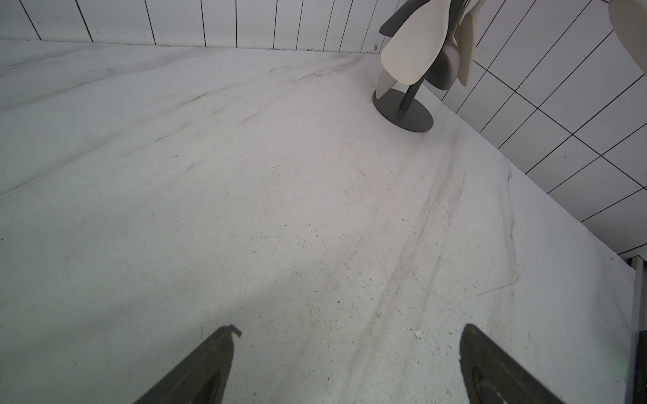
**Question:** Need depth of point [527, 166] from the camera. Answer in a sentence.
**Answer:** It's roughly 20.9in from the lens.

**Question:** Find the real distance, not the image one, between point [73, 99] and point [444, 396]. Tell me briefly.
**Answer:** About 18.2in, straight-line.

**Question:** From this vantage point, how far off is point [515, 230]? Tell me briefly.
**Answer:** 14.1in or so.

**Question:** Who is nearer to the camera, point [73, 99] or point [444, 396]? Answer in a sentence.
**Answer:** Point [444, 396] is in front.

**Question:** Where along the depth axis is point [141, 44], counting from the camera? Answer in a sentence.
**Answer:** The camera is 14.3in from point [141, 44].

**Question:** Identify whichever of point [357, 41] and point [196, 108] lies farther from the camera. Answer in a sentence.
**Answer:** It's point [357, 41].

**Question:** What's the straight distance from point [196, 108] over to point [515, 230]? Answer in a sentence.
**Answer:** They're about 19.6in apart.

